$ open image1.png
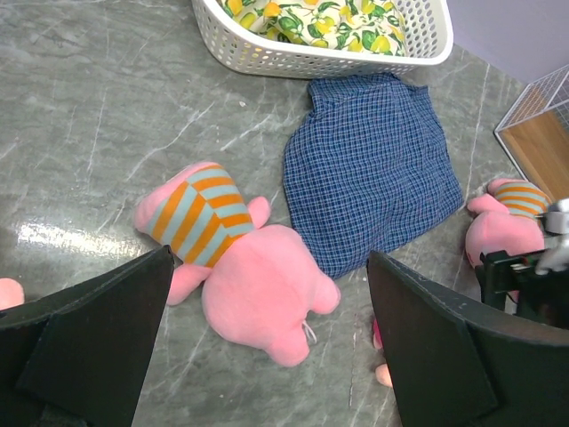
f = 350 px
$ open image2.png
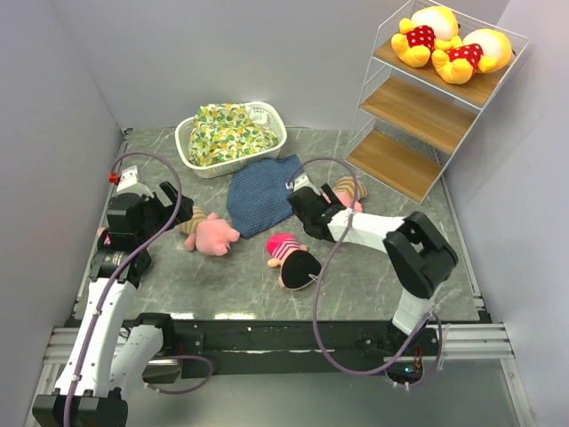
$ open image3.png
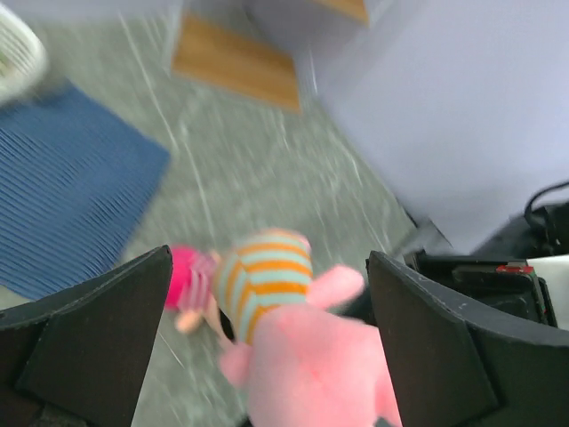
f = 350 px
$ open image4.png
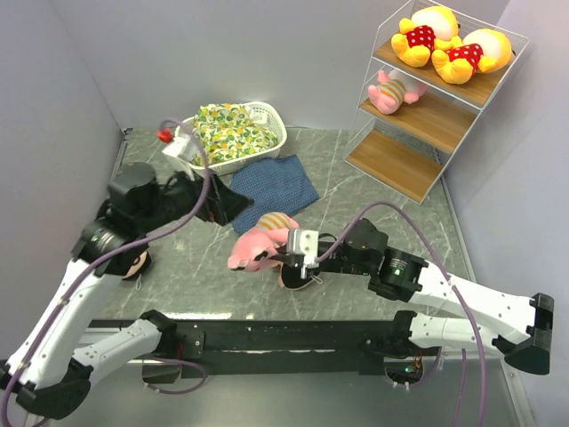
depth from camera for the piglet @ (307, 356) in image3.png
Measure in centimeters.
20.4 cm.
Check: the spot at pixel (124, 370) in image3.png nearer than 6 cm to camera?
No.
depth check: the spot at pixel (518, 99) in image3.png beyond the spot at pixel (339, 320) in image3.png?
Yes.
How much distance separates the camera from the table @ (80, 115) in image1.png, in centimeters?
It's about 32.8 cm away.
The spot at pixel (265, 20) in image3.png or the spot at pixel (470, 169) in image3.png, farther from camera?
The spot at pixel (265, 20) in image3.png.
